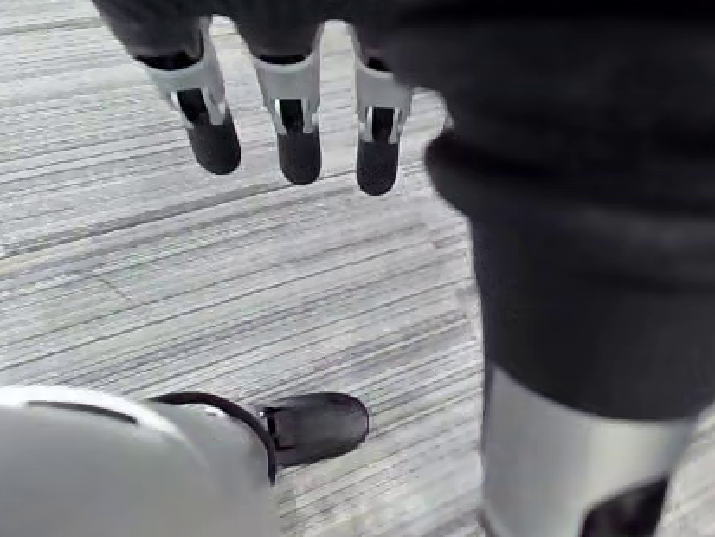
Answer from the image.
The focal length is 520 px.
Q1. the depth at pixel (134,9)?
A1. Around 6.6 cm.

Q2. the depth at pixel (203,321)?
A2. Around 52.4 cm.

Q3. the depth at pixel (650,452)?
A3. Around 6.6 cm.

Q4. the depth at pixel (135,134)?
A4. Around 57.5 cm.

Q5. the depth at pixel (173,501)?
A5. Around 19.4 cm.

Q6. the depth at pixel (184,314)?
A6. Around 52.2 cm.

